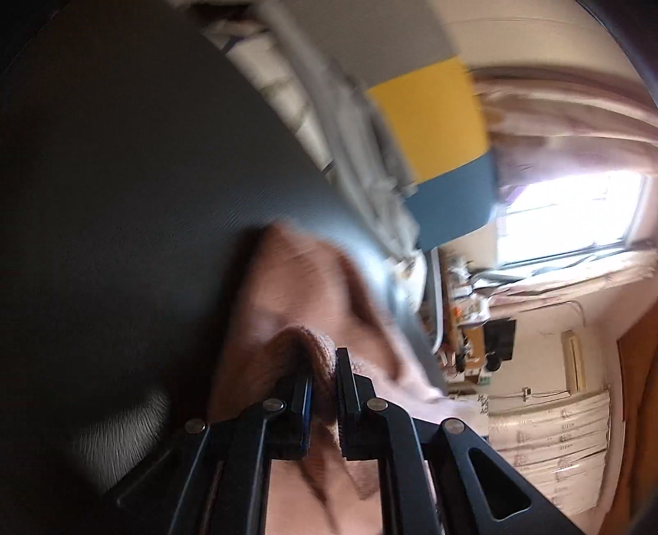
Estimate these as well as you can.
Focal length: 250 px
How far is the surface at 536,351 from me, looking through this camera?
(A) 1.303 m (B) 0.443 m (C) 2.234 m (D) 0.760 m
C
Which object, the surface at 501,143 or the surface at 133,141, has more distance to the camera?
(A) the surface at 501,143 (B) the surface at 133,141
A
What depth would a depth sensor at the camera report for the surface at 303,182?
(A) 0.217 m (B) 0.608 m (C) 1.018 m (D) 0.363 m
A
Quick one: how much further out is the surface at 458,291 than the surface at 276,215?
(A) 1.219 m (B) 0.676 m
A
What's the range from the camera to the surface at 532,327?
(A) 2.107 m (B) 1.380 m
A
